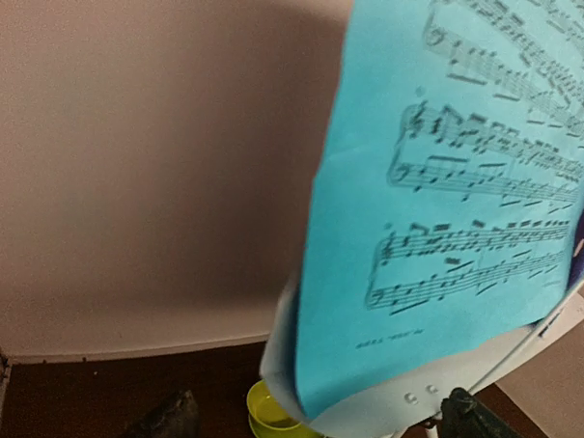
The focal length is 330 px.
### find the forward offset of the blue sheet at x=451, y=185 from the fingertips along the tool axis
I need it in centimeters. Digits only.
4.1

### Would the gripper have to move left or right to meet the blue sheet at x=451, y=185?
right

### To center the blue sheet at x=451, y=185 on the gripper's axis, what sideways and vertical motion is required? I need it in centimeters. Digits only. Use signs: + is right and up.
(4.5, 6.1)

